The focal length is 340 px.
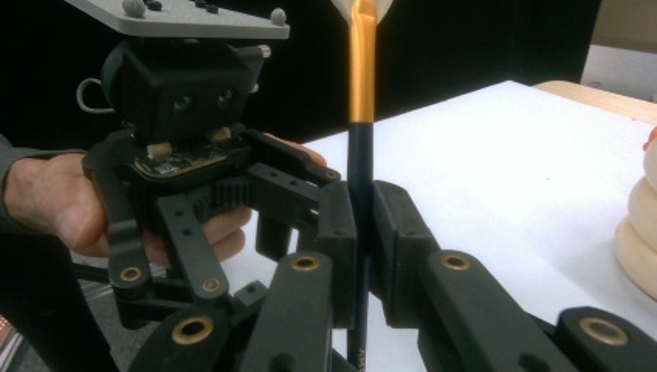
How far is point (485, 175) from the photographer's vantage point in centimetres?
35.3

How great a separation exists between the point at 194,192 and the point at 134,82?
48 millimetres

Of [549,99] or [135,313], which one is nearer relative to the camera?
[135,313]

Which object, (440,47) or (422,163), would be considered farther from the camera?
(440,47)

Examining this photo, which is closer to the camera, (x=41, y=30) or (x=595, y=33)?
(x=41, y=30)

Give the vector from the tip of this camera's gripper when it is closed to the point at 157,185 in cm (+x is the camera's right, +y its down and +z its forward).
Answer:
(-7.5, -0.7, 1.8)

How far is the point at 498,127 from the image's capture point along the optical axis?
1.410 ft

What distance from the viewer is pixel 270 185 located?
0.150m

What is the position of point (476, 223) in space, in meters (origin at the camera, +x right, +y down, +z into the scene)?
(0.132, 0.034, 0.298)

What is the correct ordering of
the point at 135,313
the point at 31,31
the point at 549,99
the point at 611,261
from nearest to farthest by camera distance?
the point at 135,313 → the point at 611,261 → the point at 549,99 → the point at 31,31

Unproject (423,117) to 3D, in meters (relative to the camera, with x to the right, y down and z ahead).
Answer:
(0.141, -0.101, 0.495)

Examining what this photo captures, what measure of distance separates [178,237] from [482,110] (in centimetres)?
46.8

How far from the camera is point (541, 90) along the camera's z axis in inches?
21.39

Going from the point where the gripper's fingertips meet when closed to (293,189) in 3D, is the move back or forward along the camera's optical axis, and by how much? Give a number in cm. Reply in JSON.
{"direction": "forward", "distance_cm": 3.5}

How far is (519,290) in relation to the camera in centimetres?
23.7

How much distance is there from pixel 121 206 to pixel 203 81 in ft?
0.192

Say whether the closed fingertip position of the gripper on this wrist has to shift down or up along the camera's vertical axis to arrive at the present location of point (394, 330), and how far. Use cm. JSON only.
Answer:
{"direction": "down", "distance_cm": 9.3}

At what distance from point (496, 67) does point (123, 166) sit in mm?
1080

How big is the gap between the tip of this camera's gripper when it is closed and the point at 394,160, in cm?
30.9

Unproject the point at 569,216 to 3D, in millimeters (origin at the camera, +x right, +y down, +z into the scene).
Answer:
(206, 26, 285)

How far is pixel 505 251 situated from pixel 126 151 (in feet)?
0.878

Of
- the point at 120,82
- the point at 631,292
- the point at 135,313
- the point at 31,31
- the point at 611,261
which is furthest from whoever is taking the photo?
the point at 31,31

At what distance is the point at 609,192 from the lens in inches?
11.76

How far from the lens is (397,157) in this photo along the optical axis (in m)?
0.416

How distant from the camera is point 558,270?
0.801ft

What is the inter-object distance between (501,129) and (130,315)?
0.443 meters

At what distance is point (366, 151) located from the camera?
0.091m
